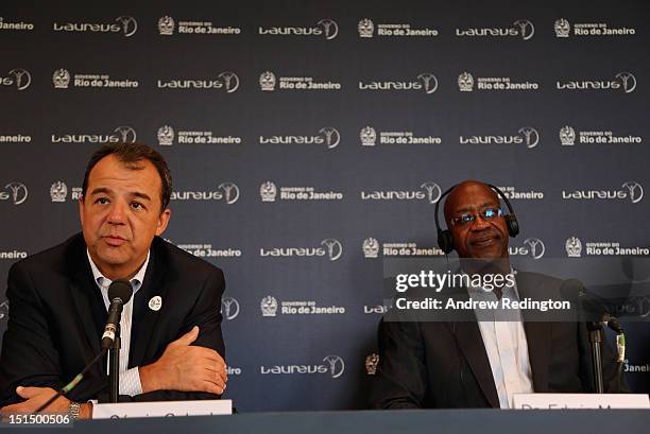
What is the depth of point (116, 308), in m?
1.985
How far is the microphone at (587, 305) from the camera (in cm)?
244.7
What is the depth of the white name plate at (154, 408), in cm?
179.7
